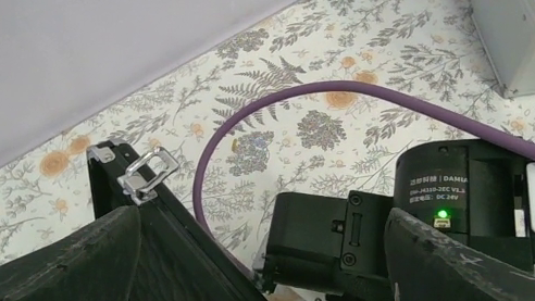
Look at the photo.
**Question:** Are my finger tips less than 30 cm off from the metal latch @ (x=139, y=189)? True or false?
**Answer:** True

